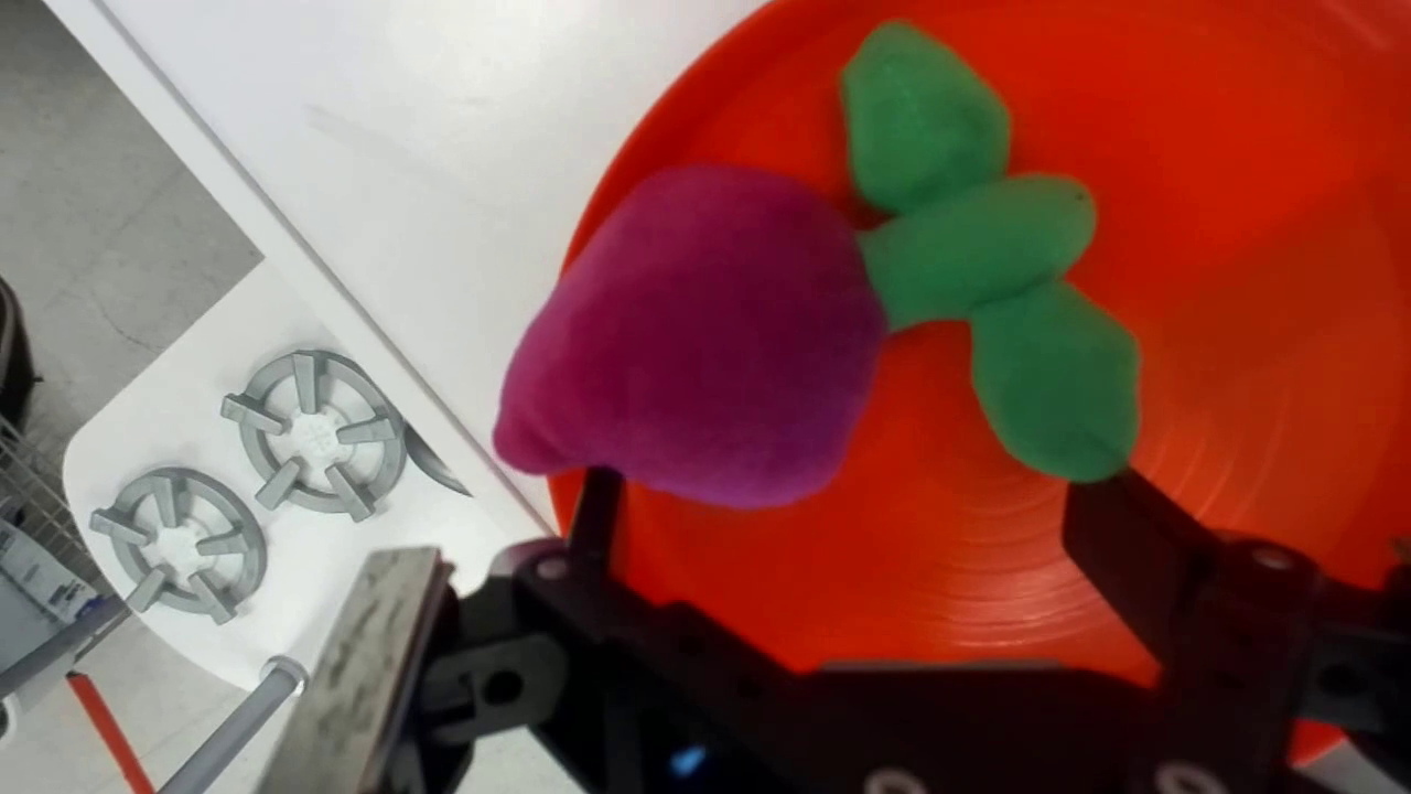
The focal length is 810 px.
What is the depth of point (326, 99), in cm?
17.3
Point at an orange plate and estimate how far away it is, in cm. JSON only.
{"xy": [1245, 165], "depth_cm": 14.7}
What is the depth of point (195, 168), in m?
0.180
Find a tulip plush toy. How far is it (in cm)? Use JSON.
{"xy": [816, 299], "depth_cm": 14.3}
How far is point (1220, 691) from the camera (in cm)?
8.3
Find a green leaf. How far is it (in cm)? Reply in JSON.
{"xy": [1065, 386], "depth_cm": 14.0}
